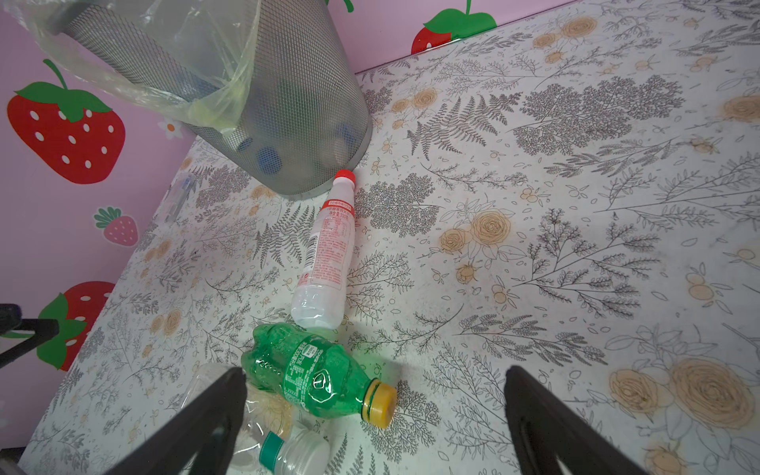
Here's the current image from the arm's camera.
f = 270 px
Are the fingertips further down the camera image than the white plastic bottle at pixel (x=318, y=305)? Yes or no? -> Yes.
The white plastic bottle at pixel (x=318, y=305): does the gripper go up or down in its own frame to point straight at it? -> Move the gripper down.
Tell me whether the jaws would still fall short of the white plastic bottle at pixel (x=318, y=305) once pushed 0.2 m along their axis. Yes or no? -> no
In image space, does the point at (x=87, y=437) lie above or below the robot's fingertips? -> In the 2D image, the point at (x=87, y=437) is below the robot's fingertips.
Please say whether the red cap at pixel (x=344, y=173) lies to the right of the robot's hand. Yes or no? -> no
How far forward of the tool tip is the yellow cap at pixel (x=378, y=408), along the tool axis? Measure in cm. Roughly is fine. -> 7 cm or so.
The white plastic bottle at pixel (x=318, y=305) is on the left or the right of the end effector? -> I'd say left.
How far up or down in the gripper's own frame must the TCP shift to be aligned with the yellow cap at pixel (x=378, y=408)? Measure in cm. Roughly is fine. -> Move the gripper 13 cm down.
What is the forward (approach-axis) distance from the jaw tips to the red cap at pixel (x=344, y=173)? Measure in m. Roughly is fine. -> Looks like 0.31 m.
